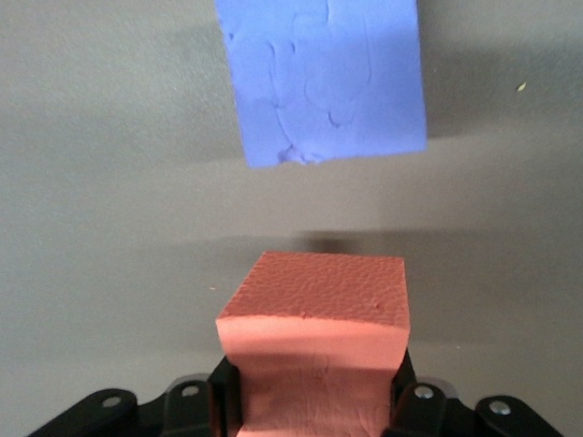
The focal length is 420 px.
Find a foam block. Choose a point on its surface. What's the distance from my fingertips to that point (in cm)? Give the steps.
Where the fingertips would meet: pixel (320, 371), depth ≈ 16.4 cm
Foam block: pixel (323, 42), depth ≈ 12.7 cm
Ahead = object depth - fingertip depth = 12.7 - 16.4 = -3.7 cm
Right of the fingertips ≈ 0.3 cm
Down from the fingertips ≈ -11.5 cm
Straight-line distance = √(ahead² + right² + down²) = √((-3.7)² + 0.3² + (-11.5)²) = 12.1 cm
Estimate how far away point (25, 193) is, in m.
0.213
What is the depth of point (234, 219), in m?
0.210
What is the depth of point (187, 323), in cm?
23.1
